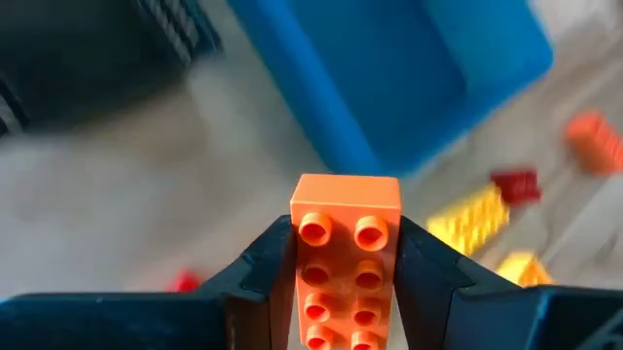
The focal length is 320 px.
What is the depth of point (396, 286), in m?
0.088
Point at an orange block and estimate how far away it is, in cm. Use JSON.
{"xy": [345, 207], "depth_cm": 8.9}
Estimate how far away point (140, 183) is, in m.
0.185
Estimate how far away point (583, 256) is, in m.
0.310
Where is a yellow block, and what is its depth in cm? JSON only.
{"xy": [472, 220], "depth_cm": 24.0}
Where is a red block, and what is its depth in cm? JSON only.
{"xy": [516, 181], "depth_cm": 26.5}
